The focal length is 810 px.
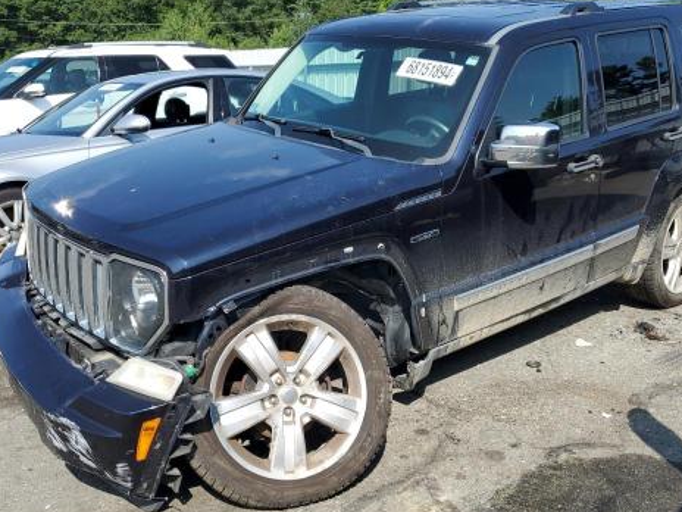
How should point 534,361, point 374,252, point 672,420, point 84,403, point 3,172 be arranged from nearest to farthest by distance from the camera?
point 84,403, point 374,252, point 672,420, point 534,361, point 3,172

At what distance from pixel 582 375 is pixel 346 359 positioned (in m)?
1.95

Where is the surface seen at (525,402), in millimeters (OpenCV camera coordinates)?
(1006, 797, 4406)

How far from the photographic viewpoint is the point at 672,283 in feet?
18.7

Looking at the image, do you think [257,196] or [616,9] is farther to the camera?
[616,9]

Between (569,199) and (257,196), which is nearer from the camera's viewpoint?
(257,196)

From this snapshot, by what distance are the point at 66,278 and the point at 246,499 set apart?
1213 mm

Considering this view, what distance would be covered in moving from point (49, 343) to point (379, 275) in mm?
1452

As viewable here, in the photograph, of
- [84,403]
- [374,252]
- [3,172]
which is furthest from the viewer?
[3,172]

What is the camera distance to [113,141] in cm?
694

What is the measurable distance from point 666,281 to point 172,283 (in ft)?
12.9

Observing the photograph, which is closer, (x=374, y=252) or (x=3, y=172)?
(x=374, y=252)

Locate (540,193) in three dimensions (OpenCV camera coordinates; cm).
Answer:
(104, -33, 420)

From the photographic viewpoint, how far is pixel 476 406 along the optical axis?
4355 millimetres

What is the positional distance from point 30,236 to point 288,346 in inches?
57.7

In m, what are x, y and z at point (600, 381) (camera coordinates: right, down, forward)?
(1.50, 0.73, 4.68)

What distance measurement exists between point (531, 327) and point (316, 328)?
8.53 feet

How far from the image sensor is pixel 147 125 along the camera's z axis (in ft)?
21.3

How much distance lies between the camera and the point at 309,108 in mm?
4518

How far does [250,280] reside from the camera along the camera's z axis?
312cm

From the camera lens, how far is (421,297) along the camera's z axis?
3768 millimetres

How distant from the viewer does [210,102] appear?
751 cm

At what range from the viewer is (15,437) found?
13.3ft
